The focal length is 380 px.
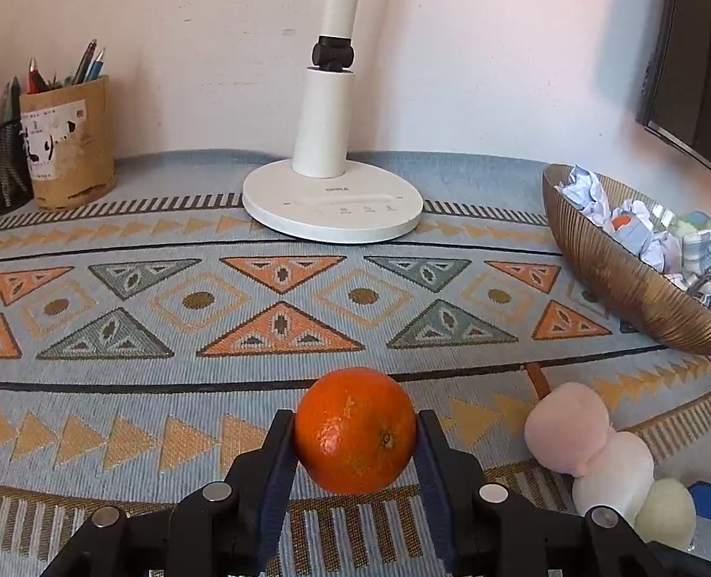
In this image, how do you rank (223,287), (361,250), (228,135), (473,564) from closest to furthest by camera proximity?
(473,564) → (223,287) → (361,250) → (228,135)

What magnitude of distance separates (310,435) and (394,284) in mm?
162

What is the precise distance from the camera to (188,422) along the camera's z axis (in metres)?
0.15

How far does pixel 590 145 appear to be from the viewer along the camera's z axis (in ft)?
1.46

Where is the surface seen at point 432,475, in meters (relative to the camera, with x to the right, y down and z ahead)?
(0.020, 0.046, 0.086)

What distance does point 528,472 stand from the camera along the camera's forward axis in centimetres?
14.9

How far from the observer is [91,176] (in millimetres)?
288

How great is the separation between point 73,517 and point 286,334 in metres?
0.14

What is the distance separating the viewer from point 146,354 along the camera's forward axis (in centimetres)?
17.3

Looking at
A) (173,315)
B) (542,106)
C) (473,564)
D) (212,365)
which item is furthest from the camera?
(542,106)

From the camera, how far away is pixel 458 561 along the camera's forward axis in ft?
0.20

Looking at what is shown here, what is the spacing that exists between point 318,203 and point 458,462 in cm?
24.0

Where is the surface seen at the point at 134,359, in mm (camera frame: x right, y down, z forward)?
(-113, 34, 169)

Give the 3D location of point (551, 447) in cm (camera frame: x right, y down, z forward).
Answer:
(8.8, 6.9, 14.2)

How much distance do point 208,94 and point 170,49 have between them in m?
0.07

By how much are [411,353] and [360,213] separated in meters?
0.13

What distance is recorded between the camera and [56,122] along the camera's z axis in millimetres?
234

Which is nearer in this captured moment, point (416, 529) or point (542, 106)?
point (416, 529)

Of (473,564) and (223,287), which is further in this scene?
(223,287)

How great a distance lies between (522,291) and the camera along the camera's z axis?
0.27m

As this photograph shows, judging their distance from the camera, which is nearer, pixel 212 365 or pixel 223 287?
pixel 212 365

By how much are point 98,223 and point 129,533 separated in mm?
291

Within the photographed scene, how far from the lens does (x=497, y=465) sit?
0.495 feet
